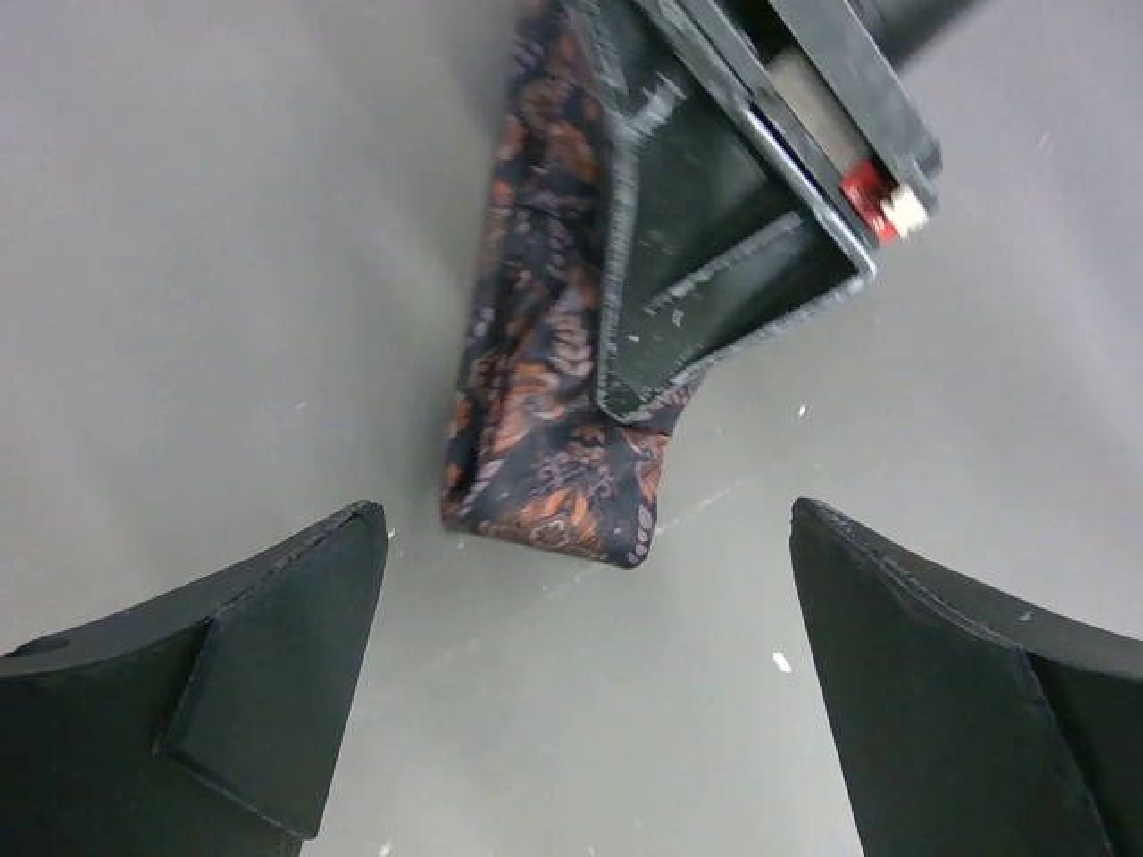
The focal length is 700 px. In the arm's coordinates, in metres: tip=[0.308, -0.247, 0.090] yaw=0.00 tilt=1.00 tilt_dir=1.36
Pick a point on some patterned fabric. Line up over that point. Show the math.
Patterned fabric: at (545, 474)
Going straight down, the gripper lands at: (532, 514)
Error right in the image ≈ 0.004 m
Error up in the image ≈ 0.012 m
Image right, in the arm's axes = (cos(yaw), sin(yaw)) = (cos(0.00), sin(0.00)) = (1.000, 0.000)
Image up, in the arm's axes = (-sin(yaw), cos(yaw)) = (0.000, 1.000)
Move = error right * image right + error up * image up = 0.004 * (1.000, 0.000) + 0.012 * (0.000, 1.000) = (0.004, 0.012) m
Goal = tip + move = (0.308, -0.247) + (0.004, 0.012) = (0.312, -0.235) m
Distance to move = sqrt(0.004^2 + 0.012^2) = 0.013 m
Lined up already (within 0.02 m)? 0.013 < 0.02, so yes
